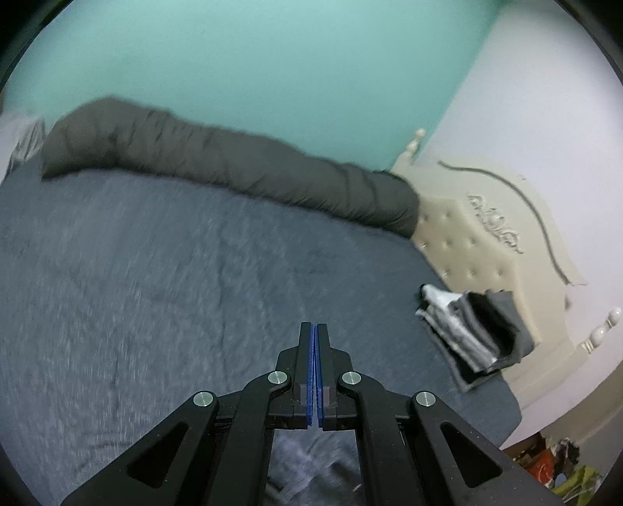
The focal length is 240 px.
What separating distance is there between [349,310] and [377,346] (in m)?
0.129

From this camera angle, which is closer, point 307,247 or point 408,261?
point 307,247

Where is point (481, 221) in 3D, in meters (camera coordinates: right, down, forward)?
(0.747, -0.195, 0.856)

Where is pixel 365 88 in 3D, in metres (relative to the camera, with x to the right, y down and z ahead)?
(0.267, -0.892, 0.949)

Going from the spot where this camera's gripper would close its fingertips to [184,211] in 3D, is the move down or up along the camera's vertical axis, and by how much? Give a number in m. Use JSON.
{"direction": "up", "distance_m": 0.195}

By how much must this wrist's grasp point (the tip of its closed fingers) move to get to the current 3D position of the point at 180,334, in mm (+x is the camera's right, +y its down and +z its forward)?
(-246, 94, 254)

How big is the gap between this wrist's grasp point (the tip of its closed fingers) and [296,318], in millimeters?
434

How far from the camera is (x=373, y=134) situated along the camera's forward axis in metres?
1.155

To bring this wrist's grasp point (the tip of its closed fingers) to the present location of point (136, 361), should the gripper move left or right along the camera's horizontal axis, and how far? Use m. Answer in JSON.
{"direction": "left", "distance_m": 0.298}

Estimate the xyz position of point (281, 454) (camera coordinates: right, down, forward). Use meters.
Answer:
(-0.053, 0.320, 0.311)

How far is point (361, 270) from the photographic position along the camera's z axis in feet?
2.743

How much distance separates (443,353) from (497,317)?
0.215 m

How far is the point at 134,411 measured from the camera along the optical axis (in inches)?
9.61

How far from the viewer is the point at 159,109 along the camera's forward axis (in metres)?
0.671

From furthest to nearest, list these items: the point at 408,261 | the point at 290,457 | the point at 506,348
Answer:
the point at 408,261, the point at 506,348, the point at 290,457

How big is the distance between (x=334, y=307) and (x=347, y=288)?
0.360 ft

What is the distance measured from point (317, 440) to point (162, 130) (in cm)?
101.2

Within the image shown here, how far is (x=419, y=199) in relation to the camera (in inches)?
44.36

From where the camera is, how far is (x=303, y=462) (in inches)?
12.17

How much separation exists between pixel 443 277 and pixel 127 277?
3.890 ft

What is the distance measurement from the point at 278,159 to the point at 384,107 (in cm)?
68.6

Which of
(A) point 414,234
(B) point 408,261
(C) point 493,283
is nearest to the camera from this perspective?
(C) point 493,283

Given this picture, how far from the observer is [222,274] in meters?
0.543

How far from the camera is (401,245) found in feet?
3.621

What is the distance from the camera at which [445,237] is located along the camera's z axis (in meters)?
1.017

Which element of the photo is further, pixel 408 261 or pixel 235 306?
pixel 408 261
